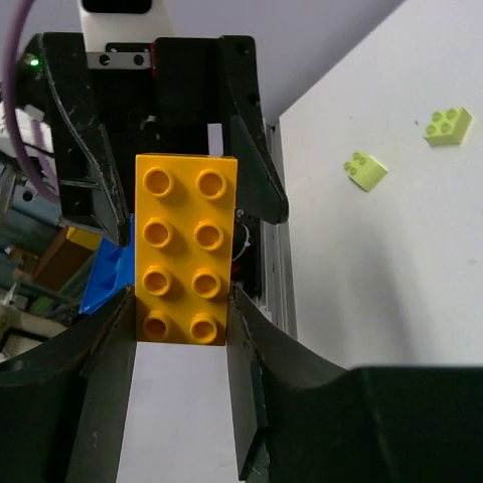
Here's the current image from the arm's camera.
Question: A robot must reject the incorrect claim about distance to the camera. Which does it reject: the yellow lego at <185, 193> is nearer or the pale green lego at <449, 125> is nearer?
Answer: the pale green lego is nearer

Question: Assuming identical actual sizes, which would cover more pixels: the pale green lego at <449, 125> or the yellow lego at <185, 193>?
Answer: the yellow lego

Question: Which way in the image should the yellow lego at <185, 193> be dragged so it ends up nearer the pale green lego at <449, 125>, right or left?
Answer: right

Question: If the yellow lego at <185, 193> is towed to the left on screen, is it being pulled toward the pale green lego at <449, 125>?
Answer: no

